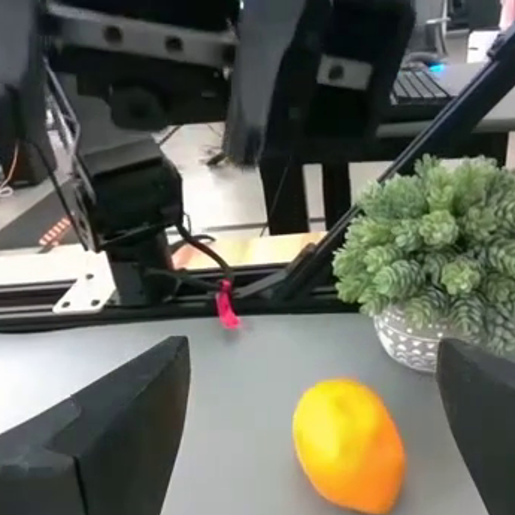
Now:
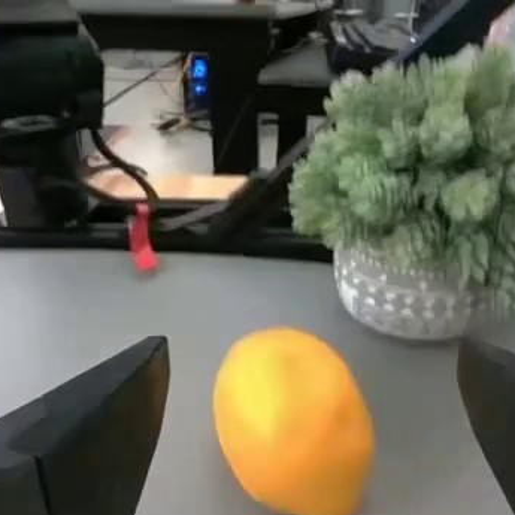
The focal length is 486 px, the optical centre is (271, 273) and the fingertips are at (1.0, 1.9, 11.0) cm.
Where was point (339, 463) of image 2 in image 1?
[380, 471]
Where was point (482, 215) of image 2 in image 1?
[470, 288]
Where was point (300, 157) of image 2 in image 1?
[341, 234]
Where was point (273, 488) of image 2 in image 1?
[337, 491]
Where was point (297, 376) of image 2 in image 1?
[346, 411]
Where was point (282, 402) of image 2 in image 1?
[337, 431]
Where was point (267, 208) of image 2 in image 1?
[319, 273]
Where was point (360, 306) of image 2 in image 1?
[396, 351]
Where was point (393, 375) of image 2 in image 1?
[424, 402]
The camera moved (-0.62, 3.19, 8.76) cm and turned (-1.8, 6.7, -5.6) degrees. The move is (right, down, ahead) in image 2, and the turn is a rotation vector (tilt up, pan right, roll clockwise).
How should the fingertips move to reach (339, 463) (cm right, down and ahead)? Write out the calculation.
Match in image 1: (380, 471)
Lens distortion: small
Corrected for the turn = (380, 471) rotated by (1.8, -6.7, 5.6) degrees = (302, 457)
Parallax in x = 302 - 339 = -37 px
Pixels from centre = 302 - 271 = 31 px
Depth = (focal length · move right - pixels from centre · move ahead) / parallax = (486 · (-0.62) - 31 · 8.76) / (-37) = (-301.32 - 271.56) / (-37) = -572.88 / (-37) = 15.5 cm
Right of the camera = (x - centre x) · depth / focal length = (339 - 271) · 15.5 / 486 = 2.2 cm
Down from the camera = (y - centre y) · depth / focal length = (463 - 273) · 15.5 / 486 = 6.1 cm
From the fingertips = (right, down, depth) - fingertips = (2.2, 6.1, 15.5) - (1.0, 1.9, 11.0) = (1.2, 4.2, 4.5) cm
Between the fingers? no
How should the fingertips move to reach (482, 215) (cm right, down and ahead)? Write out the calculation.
Match in image 1: (470, 288)
Lens distortion: small
Corrected for the turn = (470, 288) rotated by (1.8, -6.7, 5.6) degrees = (405, 288)
Parallax in x = 405 - 482 = -77 px
Pixels from centre = 405 - 271 = 134 px
Depth = (focal length · move right - pixels from centre · move ahead) / parallax = (486 · (-0.62) - 134 · 8.76) / (-77) = (-301.32 - 1173.84) / (-77) = -1475.16 / (-77) = 19.2 cm
Right of the camera = (x - centre x) · depth / focal length = (482 - 271) · 19.2 / 486 = 8.3 cm
Down from the camera = (y - centre y) · depth / focal length = (215 - 273) · 19.2 / 486 = -2.3 cm
From the fingertips = (right, down, depth) - fingertips = (8.3, -2.3, 19.2) - (1.0, 1.9, 11.0) = (7.3, -4.2, 8.2) cm
Between the fingers? no
